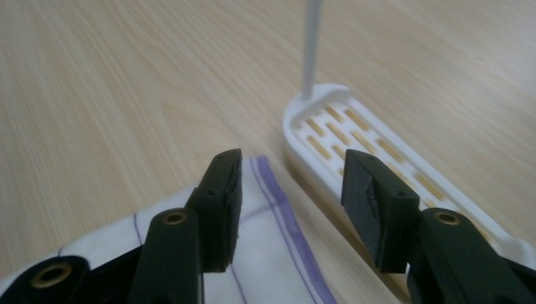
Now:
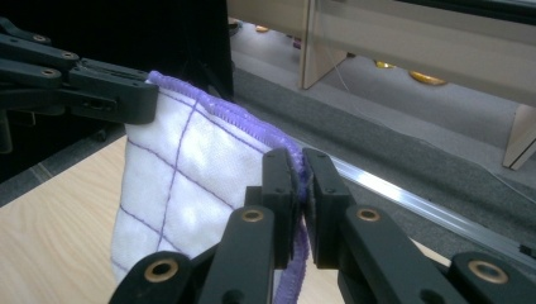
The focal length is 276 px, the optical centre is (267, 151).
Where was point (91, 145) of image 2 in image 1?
out of view
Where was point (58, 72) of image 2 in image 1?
moved
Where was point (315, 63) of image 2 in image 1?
out of view
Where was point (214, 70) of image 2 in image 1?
out of view
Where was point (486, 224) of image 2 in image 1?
out of view
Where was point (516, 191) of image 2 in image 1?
out of view
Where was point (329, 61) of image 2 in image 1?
out of view
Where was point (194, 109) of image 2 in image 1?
moved
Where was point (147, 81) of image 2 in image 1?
moved
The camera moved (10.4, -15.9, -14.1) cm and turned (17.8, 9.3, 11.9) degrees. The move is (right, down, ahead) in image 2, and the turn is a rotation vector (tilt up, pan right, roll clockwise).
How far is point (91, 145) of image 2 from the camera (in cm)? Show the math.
Match in image 1: out of view, so can't triangulate
Depth ≈ 143.4 cm
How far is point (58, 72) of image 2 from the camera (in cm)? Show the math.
Match in image 1: it moved, so can't triangulate
Depth ≈ 14.6 cm
